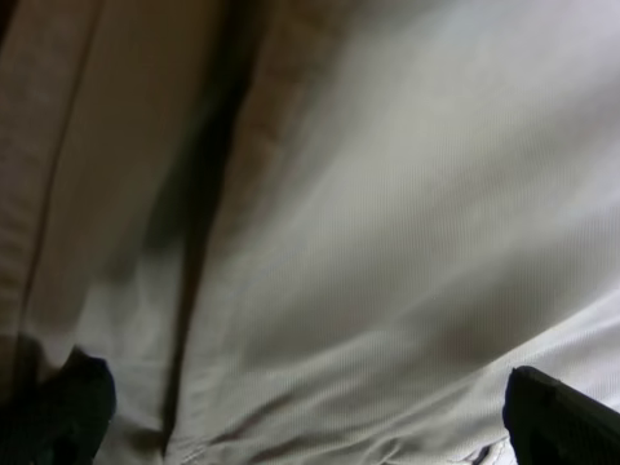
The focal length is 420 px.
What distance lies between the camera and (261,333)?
0.346 ft

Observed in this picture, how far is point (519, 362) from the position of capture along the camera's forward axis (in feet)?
0.438

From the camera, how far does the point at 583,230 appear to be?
11.9cm

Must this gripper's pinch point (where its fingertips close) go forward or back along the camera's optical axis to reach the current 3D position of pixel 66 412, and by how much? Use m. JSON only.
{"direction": "back", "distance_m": 0.018}

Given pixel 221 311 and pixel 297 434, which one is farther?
pixel 297 434

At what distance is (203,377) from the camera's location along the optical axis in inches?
4.15

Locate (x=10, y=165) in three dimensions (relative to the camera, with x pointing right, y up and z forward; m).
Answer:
(-0.053, 0.012, 0.074)

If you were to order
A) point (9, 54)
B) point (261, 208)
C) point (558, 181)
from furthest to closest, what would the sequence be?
point (558, 181), point (261, 208), point (9, 54)

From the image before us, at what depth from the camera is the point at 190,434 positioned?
11.2 cm

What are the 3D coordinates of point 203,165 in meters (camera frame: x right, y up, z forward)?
(-0.021, 0.013, 0.084)

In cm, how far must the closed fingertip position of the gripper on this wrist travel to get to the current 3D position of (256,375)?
2.0

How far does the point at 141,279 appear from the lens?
92 millimetres

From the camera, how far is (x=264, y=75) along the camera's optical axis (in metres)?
0.078

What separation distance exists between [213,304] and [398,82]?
0.207 ft

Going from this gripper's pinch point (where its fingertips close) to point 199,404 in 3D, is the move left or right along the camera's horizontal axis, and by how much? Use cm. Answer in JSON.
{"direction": "left", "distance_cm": 2.7}

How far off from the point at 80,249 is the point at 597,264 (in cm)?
13.7

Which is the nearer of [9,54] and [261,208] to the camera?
[9,54]

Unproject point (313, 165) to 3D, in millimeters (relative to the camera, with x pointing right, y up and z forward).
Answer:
(1, 14, 88)

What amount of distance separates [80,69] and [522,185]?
0.103 m

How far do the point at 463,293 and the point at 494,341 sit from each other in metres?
0.022

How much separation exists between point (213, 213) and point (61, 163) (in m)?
0.029

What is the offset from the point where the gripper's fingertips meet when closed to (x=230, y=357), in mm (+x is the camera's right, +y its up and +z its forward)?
(-19, 3, 10)

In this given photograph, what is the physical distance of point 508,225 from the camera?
114mm

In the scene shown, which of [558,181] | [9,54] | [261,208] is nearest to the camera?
[9,54]

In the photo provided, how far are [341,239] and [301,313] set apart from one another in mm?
22

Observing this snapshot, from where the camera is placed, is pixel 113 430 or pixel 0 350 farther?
pixel 113 430

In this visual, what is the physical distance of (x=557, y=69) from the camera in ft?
0.310
